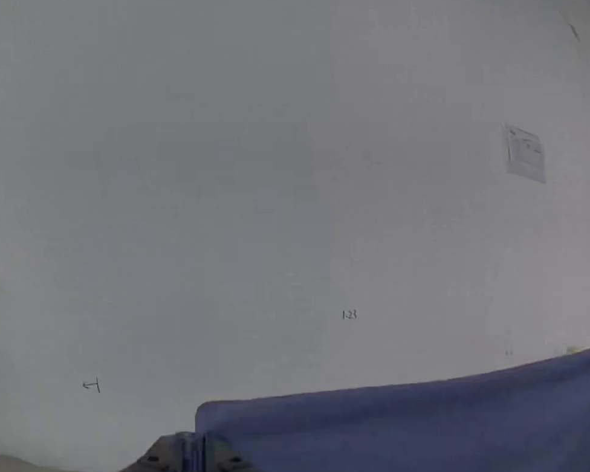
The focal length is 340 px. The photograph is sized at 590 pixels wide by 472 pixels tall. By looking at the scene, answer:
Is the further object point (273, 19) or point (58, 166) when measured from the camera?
point (273, 19)

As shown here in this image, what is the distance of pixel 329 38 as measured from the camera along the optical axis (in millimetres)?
859

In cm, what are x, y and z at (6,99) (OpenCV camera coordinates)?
(-72.2, -41.8, 65.4)

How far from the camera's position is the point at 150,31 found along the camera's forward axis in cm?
75.2

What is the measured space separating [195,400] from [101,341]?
27.6 cm

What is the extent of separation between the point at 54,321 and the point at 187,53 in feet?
2.470

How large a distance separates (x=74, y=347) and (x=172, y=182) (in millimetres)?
471

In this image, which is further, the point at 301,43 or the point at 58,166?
the point at 301,43

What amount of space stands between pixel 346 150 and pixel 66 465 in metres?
1.130

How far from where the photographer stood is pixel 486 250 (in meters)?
0.945

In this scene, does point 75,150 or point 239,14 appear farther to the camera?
point 239,14

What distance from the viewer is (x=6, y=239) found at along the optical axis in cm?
64.3

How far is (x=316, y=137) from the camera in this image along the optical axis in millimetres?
833

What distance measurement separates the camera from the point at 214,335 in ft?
2.469

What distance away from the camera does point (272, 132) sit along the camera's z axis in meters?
0.808

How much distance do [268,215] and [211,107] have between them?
292 mm

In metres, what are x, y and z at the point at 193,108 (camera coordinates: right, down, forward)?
(-0.223, -0.312, 0.768)

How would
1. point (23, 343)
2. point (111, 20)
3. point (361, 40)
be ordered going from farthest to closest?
point (361, 40)
point (111, 20)
point (23, 343)

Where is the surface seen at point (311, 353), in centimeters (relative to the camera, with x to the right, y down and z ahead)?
(4.8, 27.9, 80.4)

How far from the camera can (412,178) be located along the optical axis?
89.1 cm

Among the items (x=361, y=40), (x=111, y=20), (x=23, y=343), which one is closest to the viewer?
(x=23, y=343)

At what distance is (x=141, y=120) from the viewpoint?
0.738 metres

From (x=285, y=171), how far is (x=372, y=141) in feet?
0.812
